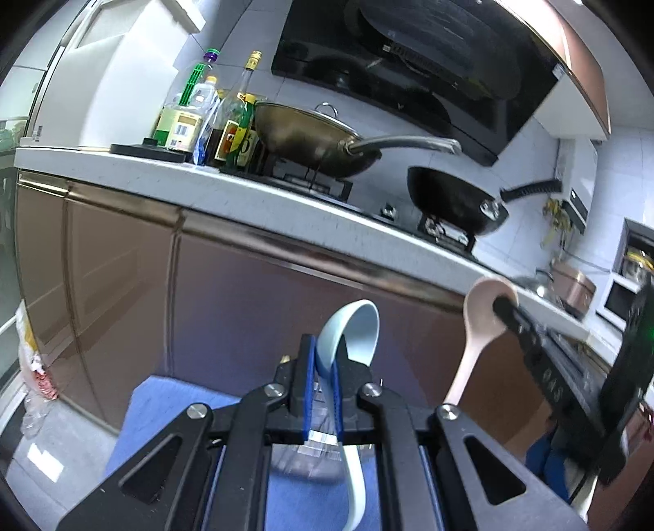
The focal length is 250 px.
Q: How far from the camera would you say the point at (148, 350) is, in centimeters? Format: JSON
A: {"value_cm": 33.6}
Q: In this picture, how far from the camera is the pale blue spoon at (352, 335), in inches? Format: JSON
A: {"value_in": 5.2}
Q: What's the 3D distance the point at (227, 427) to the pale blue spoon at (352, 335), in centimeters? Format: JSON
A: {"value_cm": 8.3}
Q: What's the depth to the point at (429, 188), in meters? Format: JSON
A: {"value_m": 0.542}
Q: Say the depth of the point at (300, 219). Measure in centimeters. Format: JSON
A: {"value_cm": 27.8}
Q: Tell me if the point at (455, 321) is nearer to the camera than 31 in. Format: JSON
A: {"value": true}
